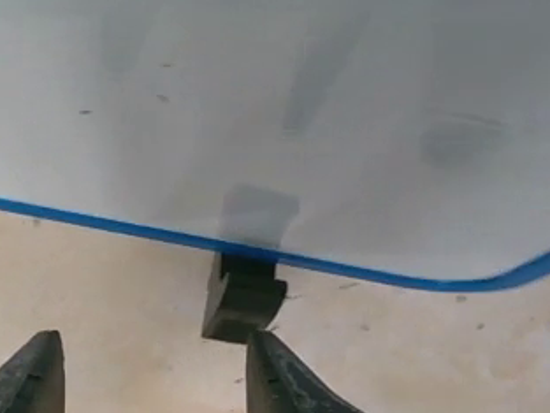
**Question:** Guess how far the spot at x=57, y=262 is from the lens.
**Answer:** 19.6 cm

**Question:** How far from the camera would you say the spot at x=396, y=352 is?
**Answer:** 21.0 cm

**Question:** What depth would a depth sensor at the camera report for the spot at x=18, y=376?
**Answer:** 10.4 cm

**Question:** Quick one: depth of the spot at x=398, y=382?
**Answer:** 21.3 cm

